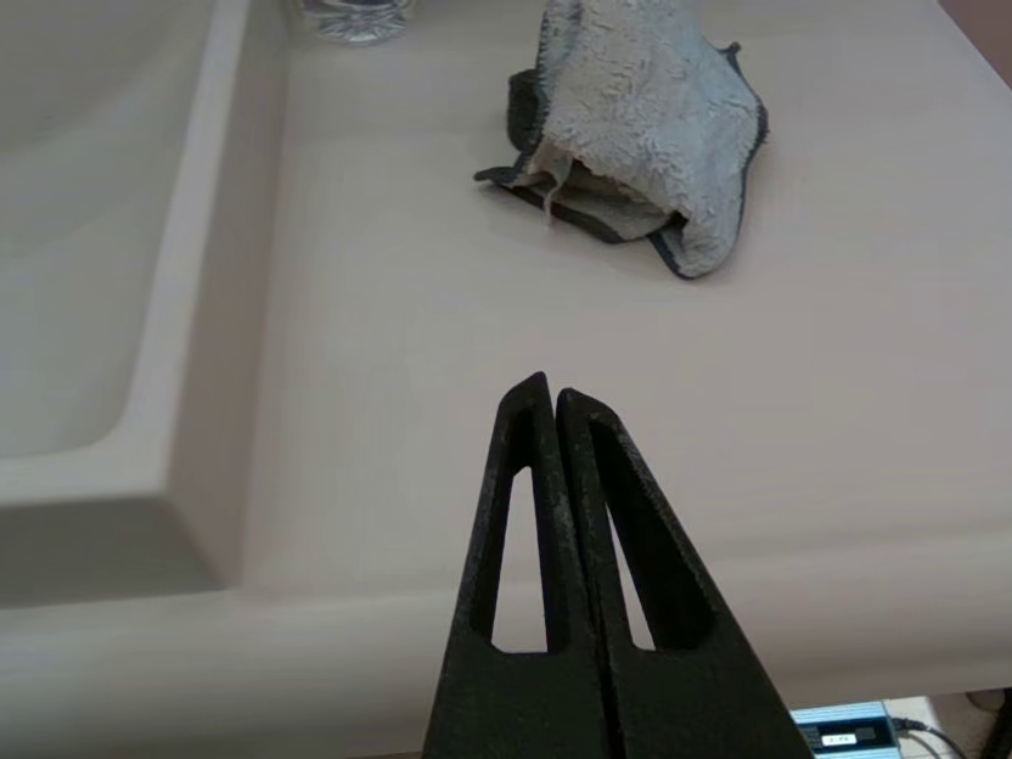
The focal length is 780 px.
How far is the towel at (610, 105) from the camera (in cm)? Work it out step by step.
True size ≈ 9.5 cm
Opposite edges: (532, 69), (748, 169)
Size in the image = √((748 − 532)² + (169 − 69)²) = 238 px
Depth = focal length × true size / size in the image = 780 × 9.5 / 238 = 31.1 cm
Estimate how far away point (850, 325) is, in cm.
30.1
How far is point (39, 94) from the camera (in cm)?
39.9
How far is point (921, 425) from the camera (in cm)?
27.6
